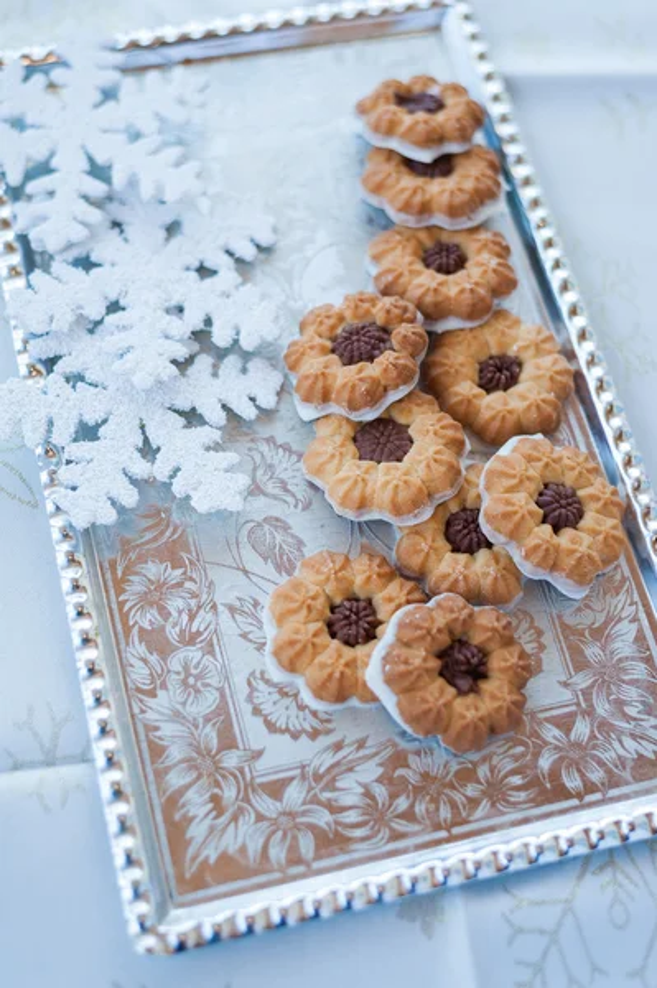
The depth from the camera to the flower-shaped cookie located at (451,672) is 51 cm.
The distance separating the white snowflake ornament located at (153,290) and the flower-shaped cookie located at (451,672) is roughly 17 cm.
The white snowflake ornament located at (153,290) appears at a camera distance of 57 cm.
